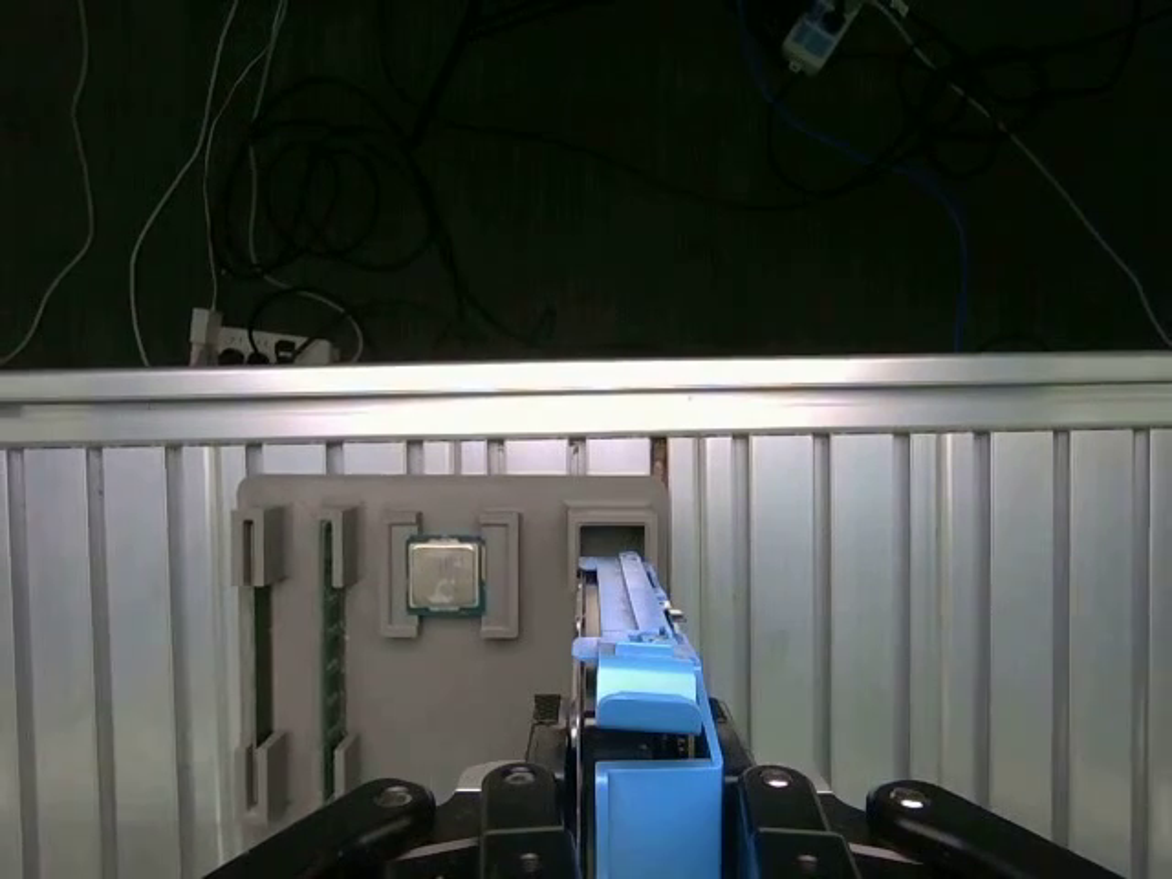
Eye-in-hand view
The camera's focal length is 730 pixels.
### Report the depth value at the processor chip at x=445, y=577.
Close to 0.336 meters.

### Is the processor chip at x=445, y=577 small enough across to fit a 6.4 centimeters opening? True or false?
True.

